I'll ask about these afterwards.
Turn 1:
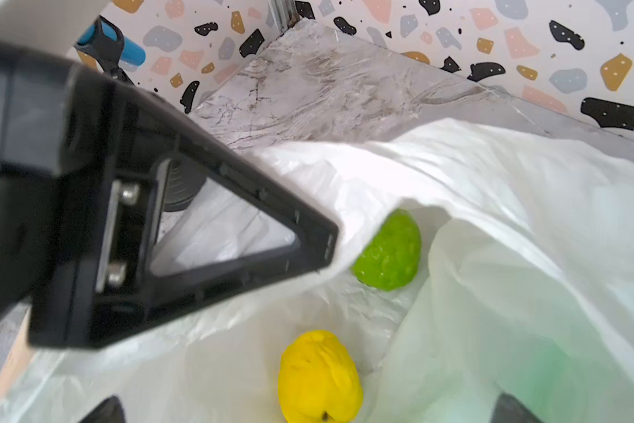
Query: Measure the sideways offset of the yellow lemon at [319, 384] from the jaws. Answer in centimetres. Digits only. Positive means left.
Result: -1.1
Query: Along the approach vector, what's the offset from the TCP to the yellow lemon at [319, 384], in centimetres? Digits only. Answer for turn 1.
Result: 14.0
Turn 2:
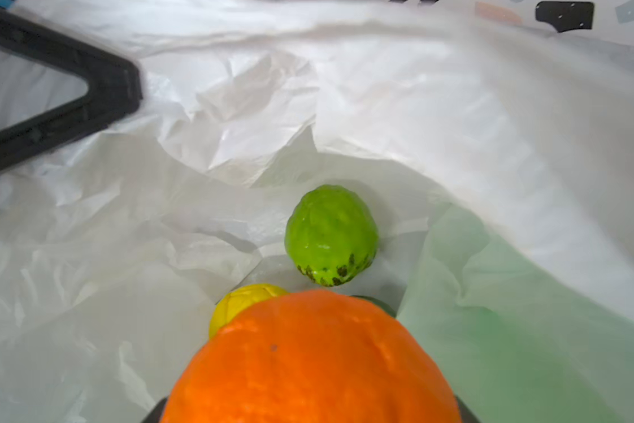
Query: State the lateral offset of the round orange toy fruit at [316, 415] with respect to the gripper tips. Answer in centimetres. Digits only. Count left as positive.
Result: -0.2
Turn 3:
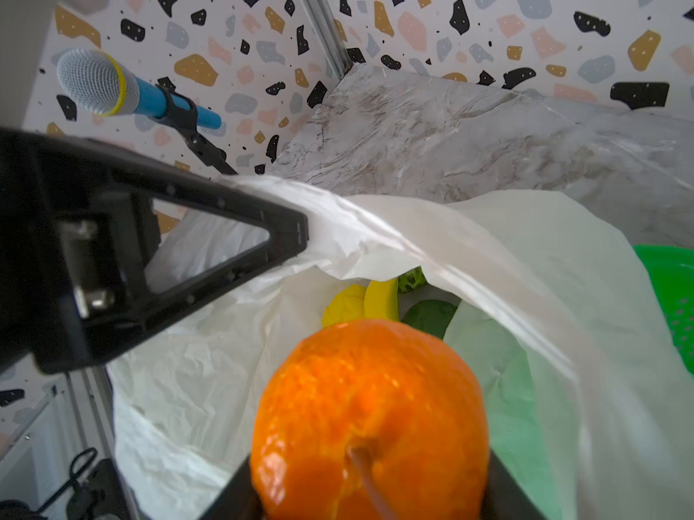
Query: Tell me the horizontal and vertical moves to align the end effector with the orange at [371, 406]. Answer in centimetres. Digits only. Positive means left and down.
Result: -0.1, -3.2
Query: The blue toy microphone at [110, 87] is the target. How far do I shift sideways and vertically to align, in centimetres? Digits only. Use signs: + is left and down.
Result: 23.3, -9.8
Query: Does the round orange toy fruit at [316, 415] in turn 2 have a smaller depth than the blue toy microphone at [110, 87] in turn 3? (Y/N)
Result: Y.
